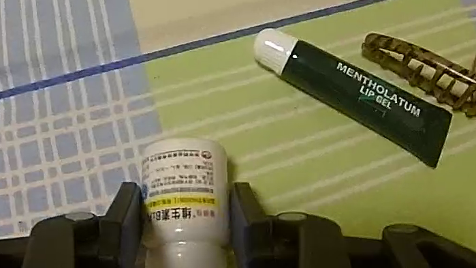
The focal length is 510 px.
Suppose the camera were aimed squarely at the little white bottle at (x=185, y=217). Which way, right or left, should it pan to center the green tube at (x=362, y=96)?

Right.

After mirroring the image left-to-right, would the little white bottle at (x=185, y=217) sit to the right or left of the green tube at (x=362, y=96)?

Right.

